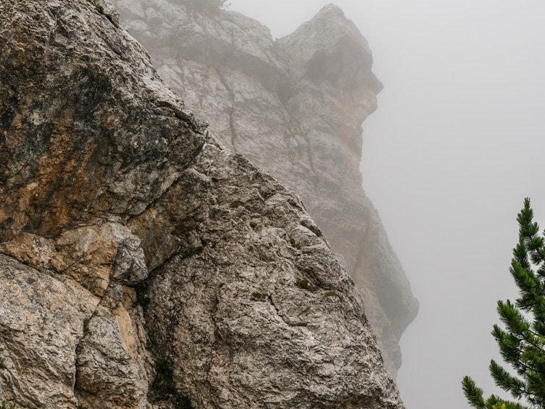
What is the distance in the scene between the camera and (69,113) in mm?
22978

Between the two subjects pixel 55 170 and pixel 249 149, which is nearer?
pixel 55 170

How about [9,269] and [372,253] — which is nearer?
[9,269]

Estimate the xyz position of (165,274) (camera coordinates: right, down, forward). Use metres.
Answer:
(-5.79, 3.83, 28.97)

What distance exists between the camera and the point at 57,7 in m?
22.5

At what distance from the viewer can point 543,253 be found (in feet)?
64.8

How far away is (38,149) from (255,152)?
158 ft

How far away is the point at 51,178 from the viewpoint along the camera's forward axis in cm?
2356

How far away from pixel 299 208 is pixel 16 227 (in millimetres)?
15149

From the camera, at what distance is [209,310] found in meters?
27.6

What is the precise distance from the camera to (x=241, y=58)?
259ft

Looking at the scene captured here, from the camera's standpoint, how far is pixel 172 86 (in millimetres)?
68086

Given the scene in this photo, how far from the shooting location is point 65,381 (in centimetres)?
2094

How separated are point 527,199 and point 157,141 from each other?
17.1 m

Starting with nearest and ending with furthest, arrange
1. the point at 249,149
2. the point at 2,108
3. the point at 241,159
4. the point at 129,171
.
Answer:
the point at 2,108 → the point at 129,171 → the point at 241,159 → the point at 249,149

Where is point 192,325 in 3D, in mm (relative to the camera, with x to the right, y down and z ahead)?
(-4109, 6288, 27422)

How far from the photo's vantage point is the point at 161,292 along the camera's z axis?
1123 inches

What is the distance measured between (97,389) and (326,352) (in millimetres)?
10515

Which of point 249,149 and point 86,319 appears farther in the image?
point 249,149

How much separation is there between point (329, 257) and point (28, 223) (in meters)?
15.3

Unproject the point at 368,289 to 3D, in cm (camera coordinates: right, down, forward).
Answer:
(1481, 1302, 7874)

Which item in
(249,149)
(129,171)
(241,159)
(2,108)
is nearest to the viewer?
(2,108)

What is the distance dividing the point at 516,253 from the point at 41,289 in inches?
774
